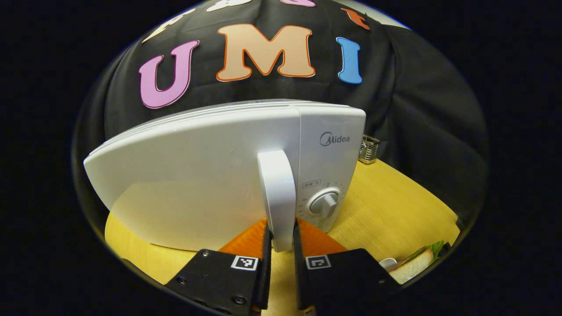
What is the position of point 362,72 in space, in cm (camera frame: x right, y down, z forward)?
(36.9, -45.6, 43.3)

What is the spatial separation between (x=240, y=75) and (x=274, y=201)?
450 millimetres

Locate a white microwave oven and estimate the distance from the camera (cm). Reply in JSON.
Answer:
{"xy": [210, 175], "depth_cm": 9.3}

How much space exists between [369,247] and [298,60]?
0.614 meters

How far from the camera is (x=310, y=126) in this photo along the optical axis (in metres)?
0.094

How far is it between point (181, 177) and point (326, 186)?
129 millimetres

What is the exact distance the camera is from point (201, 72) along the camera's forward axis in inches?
12.41

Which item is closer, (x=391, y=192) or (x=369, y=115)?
(x=391, y=192)

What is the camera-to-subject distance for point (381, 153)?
0.651m

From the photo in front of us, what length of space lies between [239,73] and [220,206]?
440 mm

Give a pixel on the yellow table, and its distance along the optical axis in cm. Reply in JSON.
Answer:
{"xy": [395, 206], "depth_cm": 25.2}

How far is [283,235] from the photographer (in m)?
0.110

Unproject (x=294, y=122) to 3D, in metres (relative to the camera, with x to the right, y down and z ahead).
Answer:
(0.009, -0.029, 0.090)

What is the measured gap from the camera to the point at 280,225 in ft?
0.329

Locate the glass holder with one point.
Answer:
[369,149]

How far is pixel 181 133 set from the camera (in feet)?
0.241

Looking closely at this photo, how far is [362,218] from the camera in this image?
239 mm

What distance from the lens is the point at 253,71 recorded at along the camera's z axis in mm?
360

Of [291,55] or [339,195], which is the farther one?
[291,55]

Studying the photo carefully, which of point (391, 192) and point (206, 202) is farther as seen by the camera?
point (391, 192)
